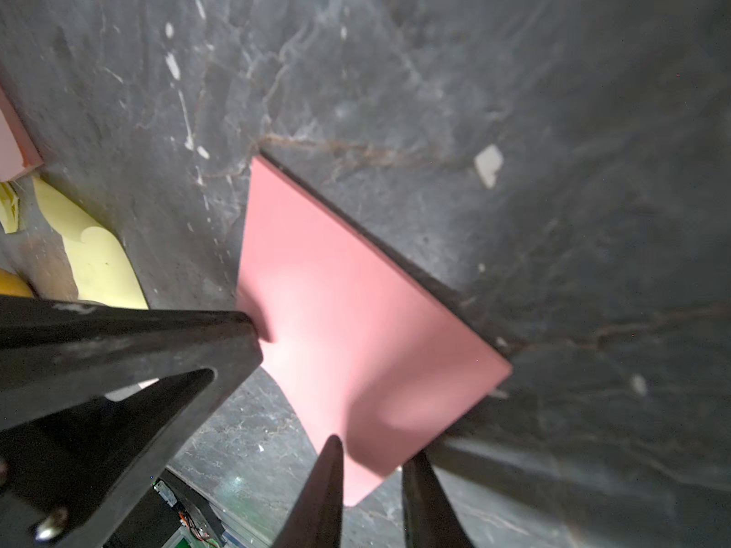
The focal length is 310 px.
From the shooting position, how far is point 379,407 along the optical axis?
0.296 feet

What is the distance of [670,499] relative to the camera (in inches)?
2.38

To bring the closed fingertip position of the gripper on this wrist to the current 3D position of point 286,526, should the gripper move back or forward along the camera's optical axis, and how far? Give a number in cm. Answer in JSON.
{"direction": "back", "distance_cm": 3.1}

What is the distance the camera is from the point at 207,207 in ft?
0.346

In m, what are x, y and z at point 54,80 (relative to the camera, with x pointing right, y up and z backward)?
(-0.124, 0.072, -0.127)

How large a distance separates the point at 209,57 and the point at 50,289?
364mm

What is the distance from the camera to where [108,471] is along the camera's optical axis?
0.260 feet

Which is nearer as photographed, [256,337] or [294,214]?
[294,214]

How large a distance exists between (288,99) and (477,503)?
0.118 meters

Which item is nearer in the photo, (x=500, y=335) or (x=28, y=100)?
(x=500, y=335)

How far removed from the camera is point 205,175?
0.324 feet

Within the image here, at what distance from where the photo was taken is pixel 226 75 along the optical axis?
0.077 m

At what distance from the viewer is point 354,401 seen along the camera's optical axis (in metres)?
0.096

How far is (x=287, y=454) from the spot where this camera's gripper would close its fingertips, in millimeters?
88

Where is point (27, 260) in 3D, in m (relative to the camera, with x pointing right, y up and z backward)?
(-0.331, 0.013, -0.312)

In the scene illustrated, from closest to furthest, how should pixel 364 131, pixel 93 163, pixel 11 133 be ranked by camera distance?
pixel 364 131
pixel 93 163
pixel 11 133

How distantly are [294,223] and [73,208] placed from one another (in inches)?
6.40

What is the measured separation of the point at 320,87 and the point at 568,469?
3.85 inches

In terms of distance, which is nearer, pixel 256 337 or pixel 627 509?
pixel 627 509

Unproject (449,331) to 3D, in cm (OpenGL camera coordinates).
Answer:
(1.9, -1.2, -7.0)

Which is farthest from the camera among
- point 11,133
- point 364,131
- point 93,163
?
point 11,133

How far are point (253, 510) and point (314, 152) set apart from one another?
29.2 centimetres

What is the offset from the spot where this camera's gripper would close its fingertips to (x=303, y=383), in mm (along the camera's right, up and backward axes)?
(-26, 14, -18)

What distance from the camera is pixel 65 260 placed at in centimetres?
23.5

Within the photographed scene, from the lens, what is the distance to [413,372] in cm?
7.9

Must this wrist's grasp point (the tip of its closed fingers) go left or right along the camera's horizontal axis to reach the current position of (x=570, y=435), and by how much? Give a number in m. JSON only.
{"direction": "right", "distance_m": 0.042}
